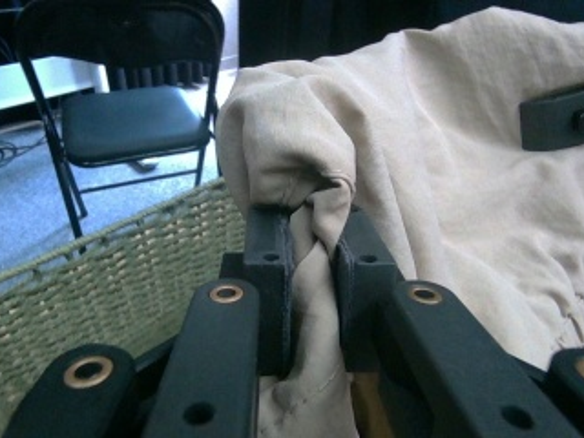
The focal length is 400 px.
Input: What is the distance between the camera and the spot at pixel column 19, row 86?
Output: ~152.8 cm
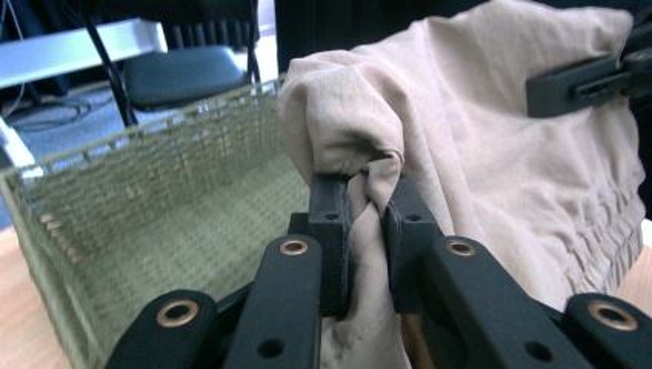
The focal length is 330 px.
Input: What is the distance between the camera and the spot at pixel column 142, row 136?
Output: ~31.6 cm
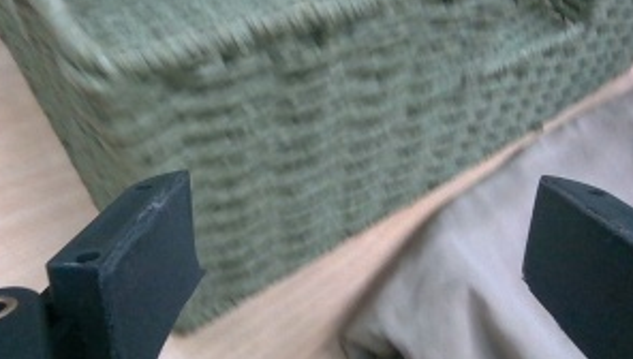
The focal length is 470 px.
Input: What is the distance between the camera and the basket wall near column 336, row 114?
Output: ~15.2 cm
